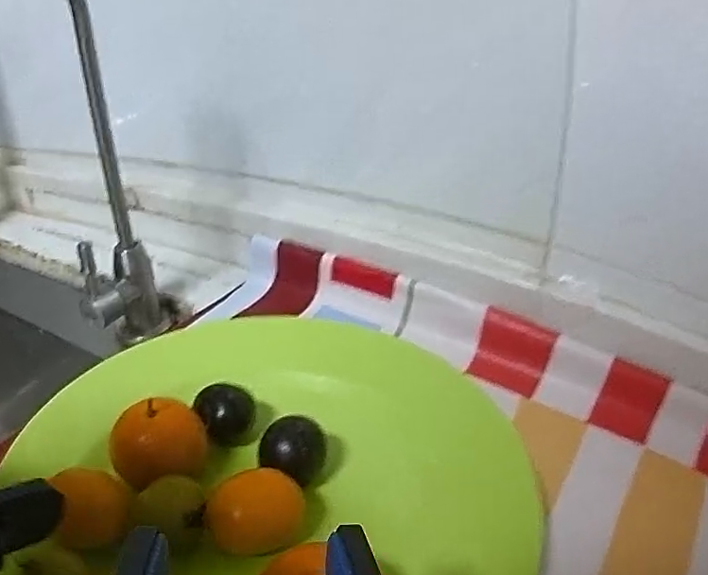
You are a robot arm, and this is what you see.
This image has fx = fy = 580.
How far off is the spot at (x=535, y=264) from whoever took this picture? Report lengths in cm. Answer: 30.4 centimeters
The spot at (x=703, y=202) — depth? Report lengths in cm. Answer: 24.2 centimeters
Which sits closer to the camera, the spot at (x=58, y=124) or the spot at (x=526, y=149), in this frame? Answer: the spot at (x=526, y=149)
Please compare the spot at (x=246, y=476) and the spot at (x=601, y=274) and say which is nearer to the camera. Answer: the spot at (x=246, y=476)
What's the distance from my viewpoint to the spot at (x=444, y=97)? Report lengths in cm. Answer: 29.0 centimeters
